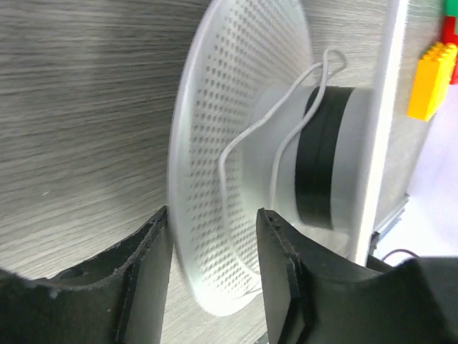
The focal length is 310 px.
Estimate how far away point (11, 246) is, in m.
0.137
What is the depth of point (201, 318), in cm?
28.2
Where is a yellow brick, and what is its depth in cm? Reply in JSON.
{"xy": [436, 62], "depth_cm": 43.5}
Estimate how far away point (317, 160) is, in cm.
15.5
